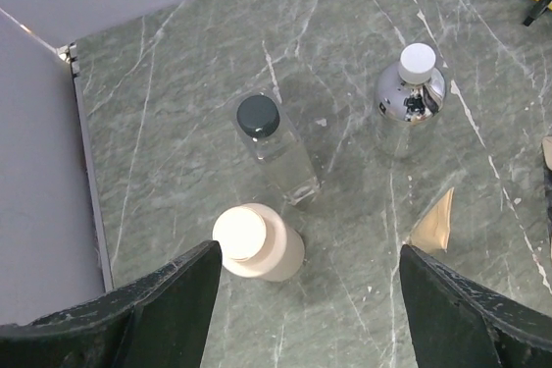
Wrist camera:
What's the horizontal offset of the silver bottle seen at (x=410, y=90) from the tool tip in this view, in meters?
0.088m to the right
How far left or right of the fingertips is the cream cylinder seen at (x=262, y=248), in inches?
1.8in to the left
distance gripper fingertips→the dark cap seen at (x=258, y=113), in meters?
~0.202m
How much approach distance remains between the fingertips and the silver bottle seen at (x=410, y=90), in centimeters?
~23.4cm
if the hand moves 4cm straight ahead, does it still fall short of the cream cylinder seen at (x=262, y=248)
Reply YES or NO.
YES
